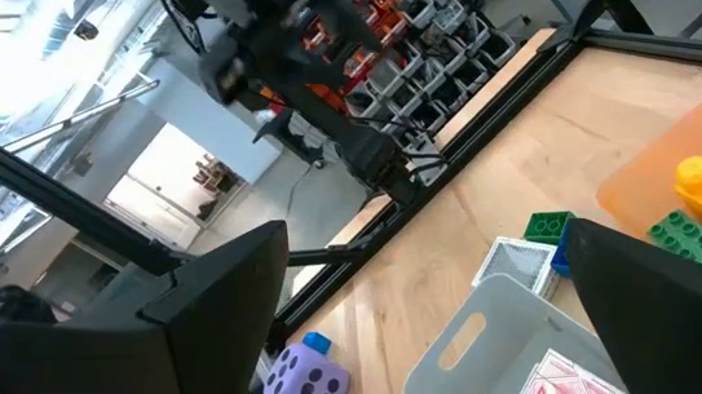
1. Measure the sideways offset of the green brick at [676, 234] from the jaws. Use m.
0.215 to the right
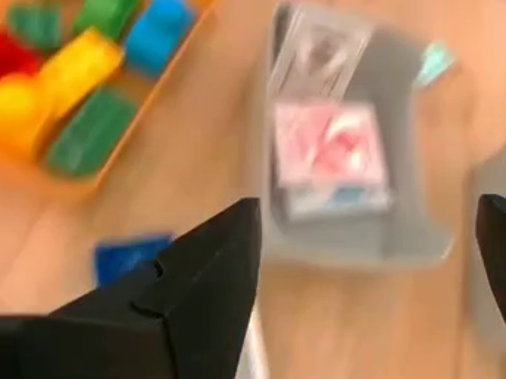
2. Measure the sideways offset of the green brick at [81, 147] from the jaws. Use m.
0.168 to the left
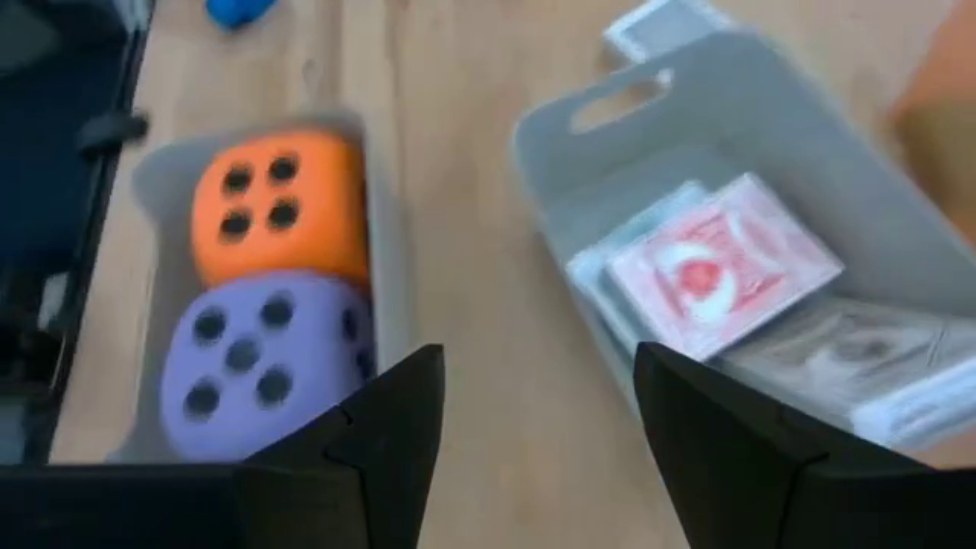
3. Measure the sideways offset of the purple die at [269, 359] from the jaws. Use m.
0.103 to the left
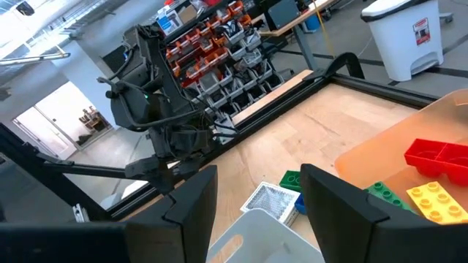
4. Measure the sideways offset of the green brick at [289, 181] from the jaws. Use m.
0.078 to the right
